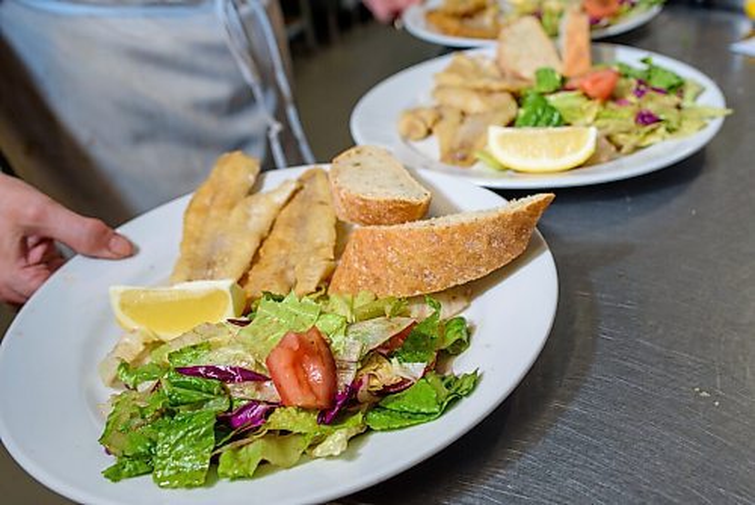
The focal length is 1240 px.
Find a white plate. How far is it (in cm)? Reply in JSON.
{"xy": [426, 153], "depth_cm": 80.3}
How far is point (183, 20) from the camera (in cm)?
87.8
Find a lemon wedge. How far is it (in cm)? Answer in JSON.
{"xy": [175, 306], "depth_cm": 63.3}
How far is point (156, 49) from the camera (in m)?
0.89
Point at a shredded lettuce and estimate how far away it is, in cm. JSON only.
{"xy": [266, 427], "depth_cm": 54.2}
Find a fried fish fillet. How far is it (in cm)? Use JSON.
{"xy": [213, 213], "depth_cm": 70.8}
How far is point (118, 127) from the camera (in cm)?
91.6
